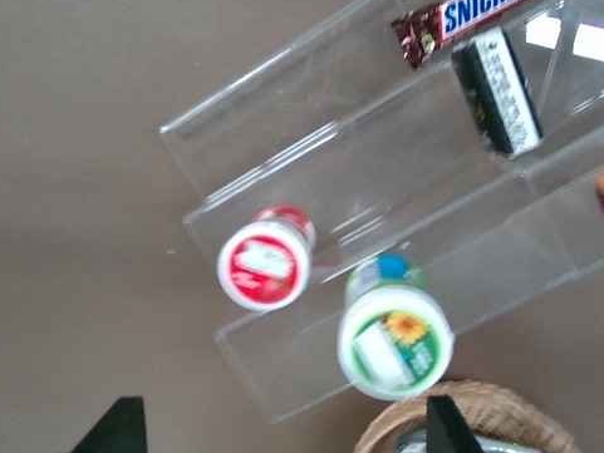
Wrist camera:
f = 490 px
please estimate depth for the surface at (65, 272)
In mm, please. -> 505
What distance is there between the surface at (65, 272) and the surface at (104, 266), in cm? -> 4.4
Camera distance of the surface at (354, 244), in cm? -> 45.1
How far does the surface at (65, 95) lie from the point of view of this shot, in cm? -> 46.5
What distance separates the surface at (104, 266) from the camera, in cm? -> 49.9
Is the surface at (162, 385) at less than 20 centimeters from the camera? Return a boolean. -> false
